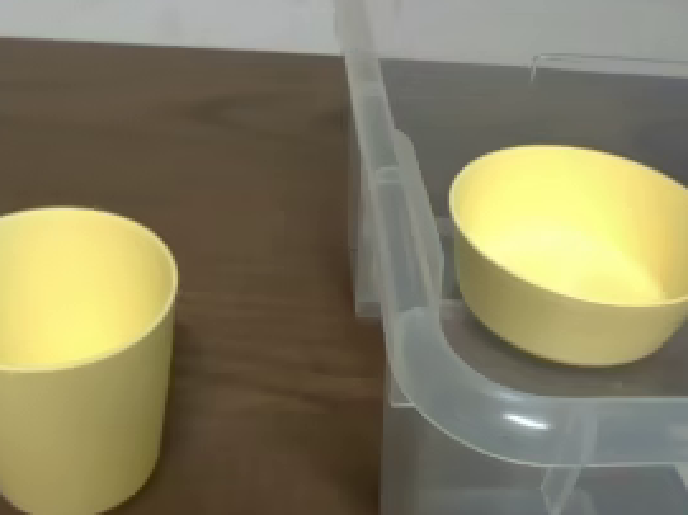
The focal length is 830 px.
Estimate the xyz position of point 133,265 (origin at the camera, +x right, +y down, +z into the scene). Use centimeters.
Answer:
(-7.0, 0.3, 27.4)

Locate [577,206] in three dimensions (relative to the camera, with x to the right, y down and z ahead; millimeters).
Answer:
(115, -25, 407)

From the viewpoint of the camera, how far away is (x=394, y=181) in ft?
0.682

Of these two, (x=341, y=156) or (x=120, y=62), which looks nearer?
(x=341, y=156)

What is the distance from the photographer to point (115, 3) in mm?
592

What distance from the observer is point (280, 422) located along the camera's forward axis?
1.058ft

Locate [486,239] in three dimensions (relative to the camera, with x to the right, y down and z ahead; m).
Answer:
(0.068, -0.009, 0.396)

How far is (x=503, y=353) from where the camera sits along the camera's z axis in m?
0.358

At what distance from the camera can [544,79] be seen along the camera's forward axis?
1.271 feet

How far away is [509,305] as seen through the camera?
335mm

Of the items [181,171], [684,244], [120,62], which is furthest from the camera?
[120,62]

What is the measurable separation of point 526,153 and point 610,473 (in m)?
0.248

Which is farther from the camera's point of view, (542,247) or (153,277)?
(542,247)

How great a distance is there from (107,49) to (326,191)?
235mm

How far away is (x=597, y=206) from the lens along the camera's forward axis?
1.323ft

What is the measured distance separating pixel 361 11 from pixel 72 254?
137mm

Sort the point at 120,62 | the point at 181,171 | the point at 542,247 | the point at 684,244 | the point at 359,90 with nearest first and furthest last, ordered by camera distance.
the point at 359,90
the point at 684,244
the point at 542,247
the point at 181,171
the point at 120,62

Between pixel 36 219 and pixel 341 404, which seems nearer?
pixel 36 219

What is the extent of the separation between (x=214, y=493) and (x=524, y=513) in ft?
0.466

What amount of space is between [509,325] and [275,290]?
111 mm

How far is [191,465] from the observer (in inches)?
11.93

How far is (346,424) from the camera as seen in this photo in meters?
0.325

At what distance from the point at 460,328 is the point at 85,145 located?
254 millimetres
